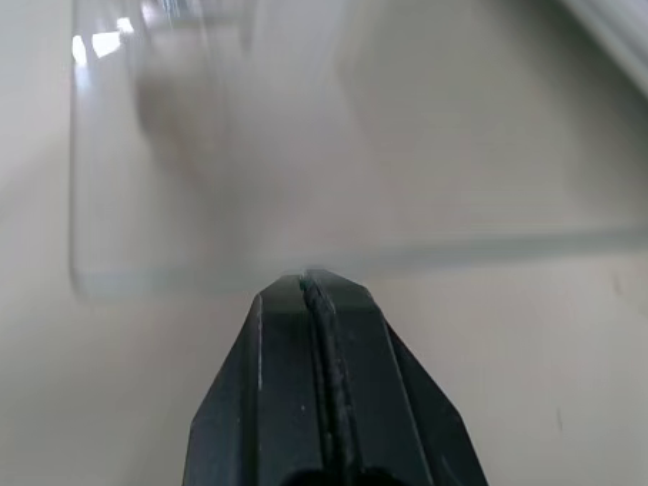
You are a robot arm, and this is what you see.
1. Work out how far pixel (309, 385) is from the camera's viewpoint. Reply in plain English.
From the lens, pixel (309, 385) is about 0.07 meters away.
2. From pixel (333, 291), how far is pixel (404, 399)? Reply in plain English.
The actual distance between pixel (333, 291) and pixel (404, 399) is close to 0.02 meters.
3. the depth at pixel (287, 307)? Reply in plain English.
Pixel (287, 307) sits 0.08 meters from the camera.
4. depth of pixel (404, 399)
Reply in plain English.
From where the picture was taken, pixel (404, 399) is about 0.06 meters away.
5. Could you tell me how far apart pixel (264, 307) and pixel (314, 405) really are? Reply in plain English.
The distance separating pixel (264, 307) and pixel (314, 405) is roughly 0.02 meters.
6. depth from camera for pixel (266, 366)
Reply in plain English.
The depth at pixel (266, 366) is 0.07 meters.
7. Quick one: depth of pixel (314, 405)? Reply in plain English.
Pixel (314, 405) appears at a camera distance of 0.06 meters.
8. is pixel (333, 291) further away than 0.04 meters from cam
yes
